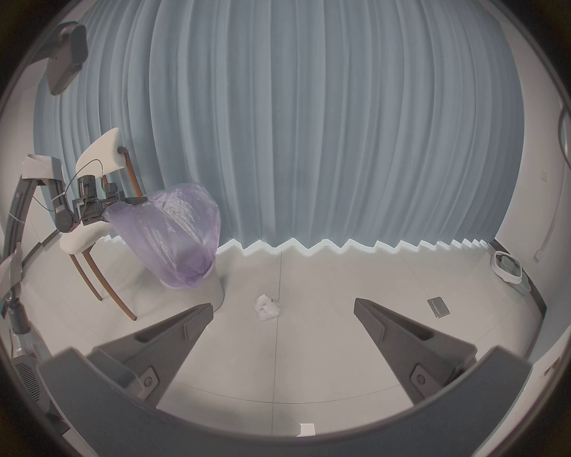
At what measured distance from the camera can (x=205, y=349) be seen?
17.70 inches

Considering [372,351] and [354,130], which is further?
[354,130]

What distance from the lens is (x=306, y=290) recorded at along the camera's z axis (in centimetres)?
68.4

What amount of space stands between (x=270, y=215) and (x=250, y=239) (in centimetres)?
21.6

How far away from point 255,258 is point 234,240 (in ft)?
0.753

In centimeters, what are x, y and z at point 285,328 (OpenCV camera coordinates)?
(0.6, 38.5, 53.7)

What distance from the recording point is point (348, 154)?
2.105 feet

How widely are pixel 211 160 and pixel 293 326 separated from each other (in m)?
0.853

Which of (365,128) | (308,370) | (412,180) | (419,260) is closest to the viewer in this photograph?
(308,370)

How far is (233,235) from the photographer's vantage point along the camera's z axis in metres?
0.973

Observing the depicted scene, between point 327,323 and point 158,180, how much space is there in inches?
44.40

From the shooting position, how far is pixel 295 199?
812mm

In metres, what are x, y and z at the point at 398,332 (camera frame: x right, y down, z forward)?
(0.053, 0.048, 0.052)

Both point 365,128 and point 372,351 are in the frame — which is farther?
point 365,128

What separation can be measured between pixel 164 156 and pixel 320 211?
86.7 cm

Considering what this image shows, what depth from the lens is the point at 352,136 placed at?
58.9 cm

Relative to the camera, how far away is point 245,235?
0.870 metres

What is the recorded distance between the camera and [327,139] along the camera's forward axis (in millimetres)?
598

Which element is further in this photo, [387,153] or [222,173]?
[222,173]

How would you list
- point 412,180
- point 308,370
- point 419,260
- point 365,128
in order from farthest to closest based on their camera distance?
1. point 419,260
2. point 412,180
3. point 365,128
4. point 308,370

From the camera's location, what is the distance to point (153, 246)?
0.353 meters

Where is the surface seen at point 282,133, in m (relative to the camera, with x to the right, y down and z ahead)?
(-0.009, -0.431, 0.612)

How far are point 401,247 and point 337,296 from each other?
25.22 inches
